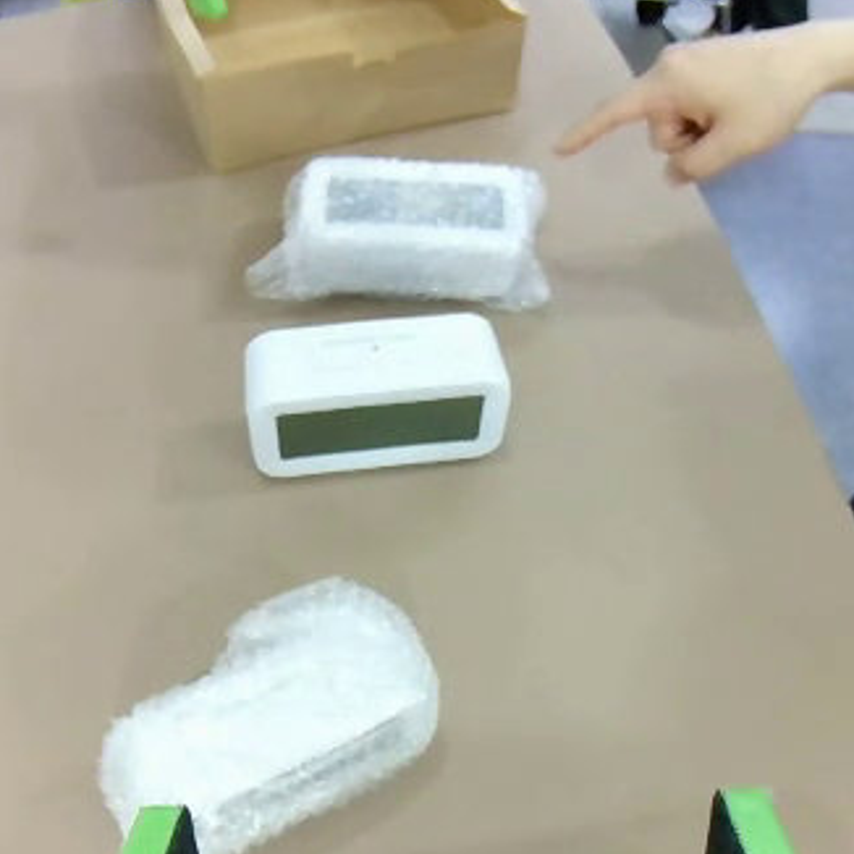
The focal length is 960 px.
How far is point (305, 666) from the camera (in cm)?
39.1
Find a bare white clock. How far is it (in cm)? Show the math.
Location: (378, 394)
Edges: (244, 407), (510, 382)
Apparent span = √((510 - 244)² + (407 - 382)²) = 267 px
True span ≈ 13.5 cm
Depth = focal length · true span / apparent span = 960 · 13.5 / 267 = 48.5 cm
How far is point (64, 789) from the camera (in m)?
0.434
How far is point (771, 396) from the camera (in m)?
0.576
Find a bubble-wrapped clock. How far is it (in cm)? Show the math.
Location: (399, 226)
Edges: (283, 226), (534, 235)
Apparent span = √((534 - 283)² + (235 - 226)²) = 251 px
True span ≈ 15.2 cm
Depth = focal length · true span / apparent span = 960 · 15.2 / 251 = 58.1 cm
